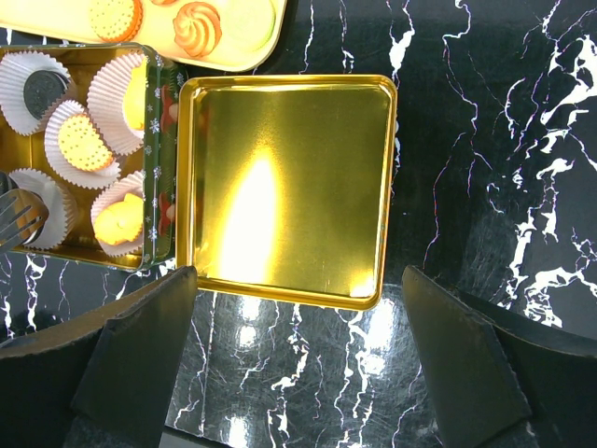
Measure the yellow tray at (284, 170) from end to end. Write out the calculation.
True size ~ 17.7 cm
Edge pixels: (273, 297), (290, 75)
Apparent size = sqrt((290 - 273)**2 + (297 - 75)**2) = 223 px
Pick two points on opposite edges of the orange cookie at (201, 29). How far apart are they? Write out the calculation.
True size ~ 3.7 cm
Edge pixels: (175, 31), (220, 28)
Apparent size = sqrt((220 - 175)**2 + (31 - 28)**2) = 45 px
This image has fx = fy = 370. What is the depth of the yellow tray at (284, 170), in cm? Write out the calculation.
Distance = focal length * true size / apparent size = 370 * 17.7 / 223 = 29.4 cm
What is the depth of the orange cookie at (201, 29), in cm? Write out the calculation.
Distance = focal length * true size / apparent size = 370 * 3.7 / 45 = 30.4 cm
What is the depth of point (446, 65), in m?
0.258
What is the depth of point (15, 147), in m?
0.329
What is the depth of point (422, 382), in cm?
28.8
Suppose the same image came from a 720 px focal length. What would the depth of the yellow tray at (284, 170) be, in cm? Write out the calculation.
Distance = focal length * true size / apparent size = 720 * 17.7 / 223 = 57.1 cm
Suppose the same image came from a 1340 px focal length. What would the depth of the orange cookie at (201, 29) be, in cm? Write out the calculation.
Distance = focal length * true size / apparent size = 1340 * 3.7 / 45 = 110.2 cm
